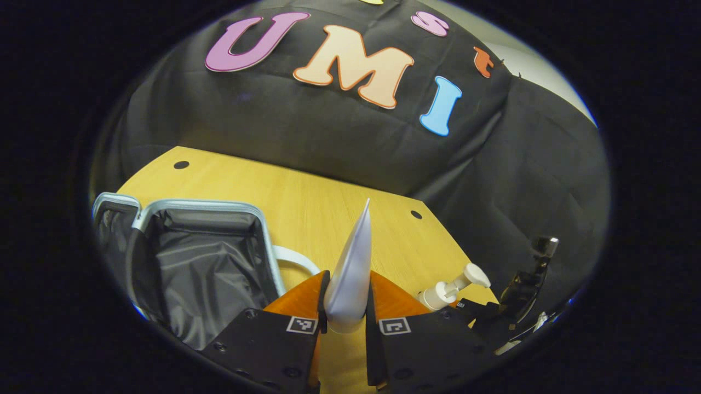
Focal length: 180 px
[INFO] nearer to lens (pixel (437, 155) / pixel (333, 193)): Pixel (333, 193).
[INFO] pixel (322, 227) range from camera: 401mm.
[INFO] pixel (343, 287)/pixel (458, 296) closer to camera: Pixel (343, 287).
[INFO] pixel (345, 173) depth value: 635mm.
